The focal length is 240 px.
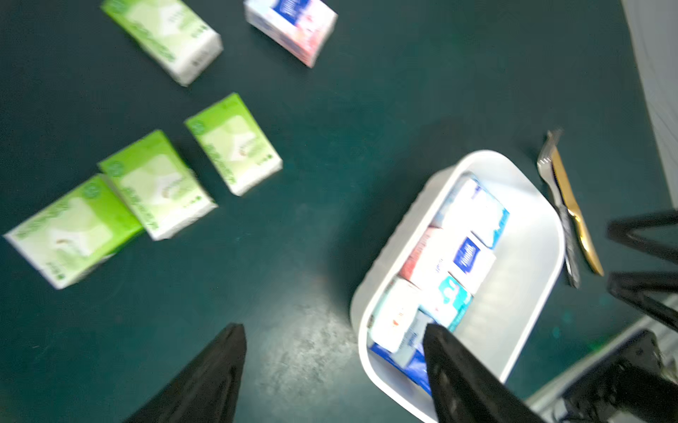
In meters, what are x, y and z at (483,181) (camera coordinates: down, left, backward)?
(-0.026, -0.166, -0.267)

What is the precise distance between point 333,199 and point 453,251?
0.128m

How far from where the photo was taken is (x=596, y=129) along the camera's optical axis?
36.7 cm

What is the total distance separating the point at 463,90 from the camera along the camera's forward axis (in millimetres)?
307

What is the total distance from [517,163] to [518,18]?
0.192 metres

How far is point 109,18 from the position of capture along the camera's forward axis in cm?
21.5

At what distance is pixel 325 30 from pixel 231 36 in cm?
9.5

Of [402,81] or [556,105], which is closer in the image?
[402,81]

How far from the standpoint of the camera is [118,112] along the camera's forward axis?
0.705 ft

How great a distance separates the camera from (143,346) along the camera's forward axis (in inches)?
8.53

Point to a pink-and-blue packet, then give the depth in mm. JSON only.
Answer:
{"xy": [291, 26], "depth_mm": 230}

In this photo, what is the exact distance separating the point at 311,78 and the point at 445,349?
0.848 ft

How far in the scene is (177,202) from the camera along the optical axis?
200 millimetres

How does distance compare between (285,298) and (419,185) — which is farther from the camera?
(419,185)

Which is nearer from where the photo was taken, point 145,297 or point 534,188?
point 145,297

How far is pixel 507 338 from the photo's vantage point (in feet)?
0.874

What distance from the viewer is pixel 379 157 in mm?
277

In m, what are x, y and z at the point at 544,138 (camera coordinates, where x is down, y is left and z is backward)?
(-0.091, -0.300, -0.340)

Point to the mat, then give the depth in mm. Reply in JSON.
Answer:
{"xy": [329, 109], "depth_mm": 264}
